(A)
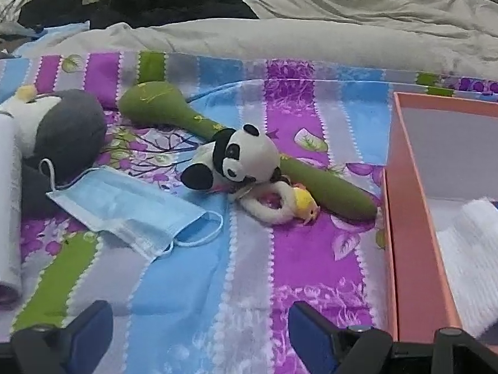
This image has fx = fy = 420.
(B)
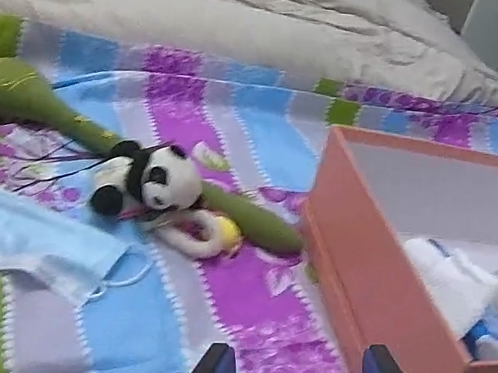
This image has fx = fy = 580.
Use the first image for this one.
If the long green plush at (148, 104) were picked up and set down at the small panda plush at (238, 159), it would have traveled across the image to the right.
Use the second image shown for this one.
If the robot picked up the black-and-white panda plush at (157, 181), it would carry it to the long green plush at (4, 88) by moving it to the left in the frame.
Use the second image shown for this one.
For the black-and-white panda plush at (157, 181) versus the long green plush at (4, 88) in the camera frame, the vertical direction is down.
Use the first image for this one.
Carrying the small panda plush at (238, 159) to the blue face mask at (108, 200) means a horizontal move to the left in the frame.
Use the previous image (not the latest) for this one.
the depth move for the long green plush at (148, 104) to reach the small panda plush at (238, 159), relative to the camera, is closer
